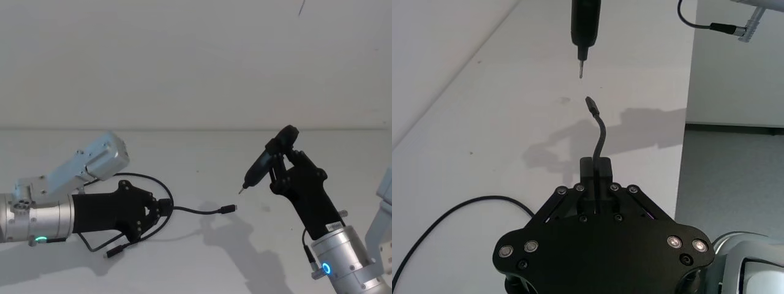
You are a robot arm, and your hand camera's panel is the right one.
Depth-wise, the spot at pixel [489, 176] or the spot at pixel [414, 52]: which comes first? Answer in a sentence.
Answer:
The spot at pixel [489, 176] is closest.
depth from camera for the spot at pixel [412, 73]
Answer in a sentence.
Answer:
It's 47 cm away.
what is distance of the spot at pixel [764, 201] to the camera
Tell me briefly.
Answer:
Roughly 106 cm.
please estimate depth for the spot at pixel [679, 103]
Tell me briefly.
Answer:
38 cm from the camera.
